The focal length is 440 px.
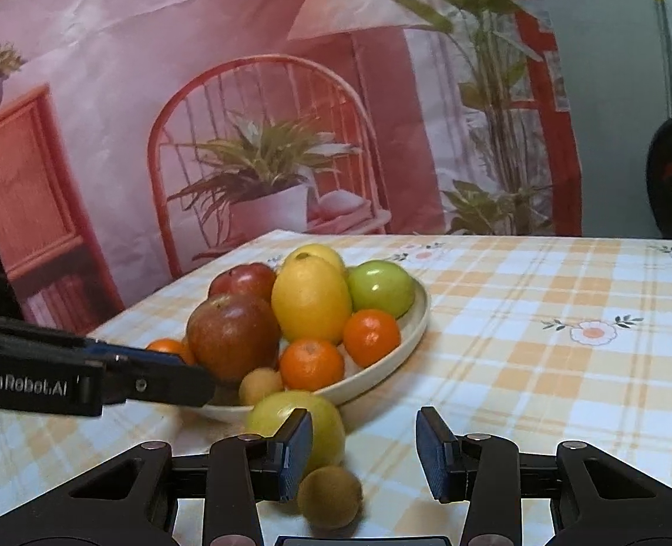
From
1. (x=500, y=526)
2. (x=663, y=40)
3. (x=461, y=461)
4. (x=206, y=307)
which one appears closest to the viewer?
(x=500, y=526)

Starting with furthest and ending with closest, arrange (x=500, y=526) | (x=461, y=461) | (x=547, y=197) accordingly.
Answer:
(x=547, y=197)
(x=461, y=461)
(x=500, y=526)

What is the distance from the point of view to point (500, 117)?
2.764ft

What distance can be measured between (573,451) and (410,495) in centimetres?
10.9

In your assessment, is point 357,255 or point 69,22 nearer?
point 357,255

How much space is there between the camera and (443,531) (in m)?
0.148

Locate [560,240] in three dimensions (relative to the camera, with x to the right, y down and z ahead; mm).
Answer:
(227, -37, 404)

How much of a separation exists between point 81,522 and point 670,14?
1837 millimetres

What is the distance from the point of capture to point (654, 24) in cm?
105.9

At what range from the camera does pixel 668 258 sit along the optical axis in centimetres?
29.8

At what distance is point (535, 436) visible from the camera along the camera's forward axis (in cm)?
18.0

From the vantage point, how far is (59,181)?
0.651 meters

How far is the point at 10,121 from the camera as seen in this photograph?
1.936 feet

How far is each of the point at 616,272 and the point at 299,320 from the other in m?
0.254

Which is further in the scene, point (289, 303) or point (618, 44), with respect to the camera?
point (618, 44)

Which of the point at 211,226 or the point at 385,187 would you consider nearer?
the point at 211,226

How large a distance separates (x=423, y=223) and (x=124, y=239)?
57.3 centimetres

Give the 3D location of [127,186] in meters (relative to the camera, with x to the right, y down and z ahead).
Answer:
(-0.364, -0.156, 0.697)

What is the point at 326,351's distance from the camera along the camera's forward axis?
25.2 cm

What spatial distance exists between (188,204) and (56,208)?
24.9 cm

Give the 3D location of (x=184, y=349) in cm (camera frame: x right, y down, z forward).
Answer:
(-9.2, 4.5, 25.1)

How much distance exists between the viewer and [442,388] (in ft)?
0.780

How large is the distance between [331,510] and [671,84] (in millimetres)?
1696
